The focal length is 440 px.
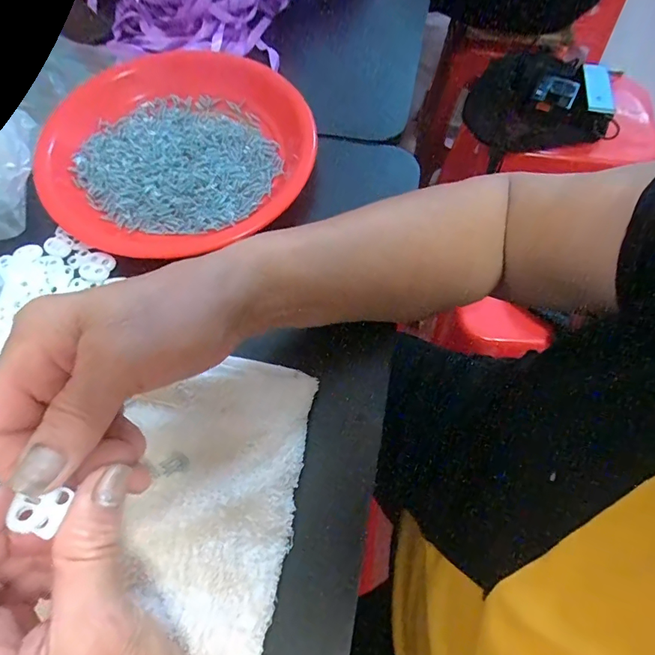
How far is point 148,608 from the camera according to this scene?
23.3cm

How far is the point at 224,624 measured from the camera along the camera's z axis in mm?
226

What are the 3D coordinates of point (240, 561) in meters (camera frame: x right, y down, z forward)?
(-0.047, 0.127, 0.236)

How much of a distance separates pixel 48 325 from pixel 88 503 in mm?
71

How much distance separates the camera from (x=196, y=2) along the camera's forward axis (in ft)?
1.457

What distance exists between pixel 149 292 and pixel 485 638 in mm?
239

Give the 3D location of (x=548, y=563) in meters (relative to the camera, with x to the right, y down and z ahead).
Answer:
(0.108, 0.116, 0.214)

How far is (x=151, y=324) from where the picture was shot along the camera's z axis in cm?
18.4

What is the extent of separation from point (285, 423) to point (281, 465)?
26 mm

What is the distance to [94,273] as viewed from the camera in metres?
0.333

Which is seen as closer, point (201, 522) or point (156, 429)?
point (201, 522)

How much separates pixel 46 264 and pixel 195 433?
18.9 cm

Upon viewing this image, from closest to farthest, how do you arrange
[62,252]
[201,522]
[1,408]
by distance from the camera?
[1,408]
[201,522]
[62,252]

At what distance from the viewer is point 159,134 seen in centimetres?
38.3

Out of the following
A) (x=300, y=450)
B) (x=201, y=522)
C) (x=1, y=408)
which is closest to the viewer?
(x=1, y=408)

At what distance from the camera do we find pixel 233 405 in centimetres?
27.5

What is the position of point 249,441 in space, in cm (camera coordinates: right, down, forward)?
(-4.7, 6.9, 26.4)

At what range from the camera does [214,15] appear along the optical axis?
442mm

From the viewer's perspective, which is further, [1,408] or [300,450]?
[300,450]

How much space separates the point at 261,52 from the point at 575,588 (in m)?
0.503

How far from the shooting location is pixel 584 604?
0.194 metres

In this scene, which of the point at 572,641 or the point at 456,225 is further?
the point at 456,225

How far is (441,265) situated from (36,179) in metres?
0.320
